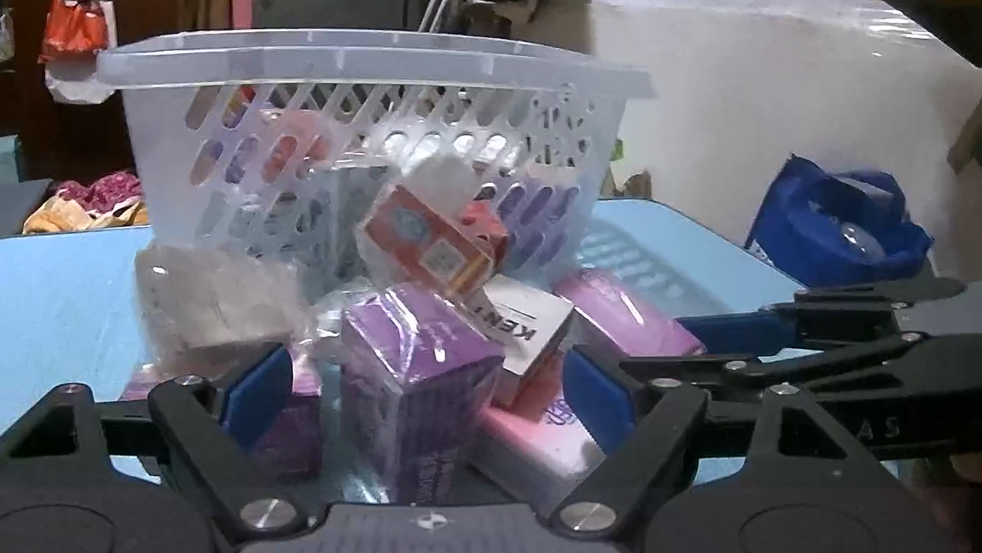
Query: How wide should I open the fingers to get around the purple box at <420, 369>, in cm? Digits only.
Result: 4.3
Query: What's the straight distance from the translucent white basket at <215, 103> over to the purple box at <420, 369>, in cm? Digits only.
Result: 14.8
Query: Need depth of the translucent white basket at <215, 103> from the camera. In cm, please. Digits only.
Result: 21.3
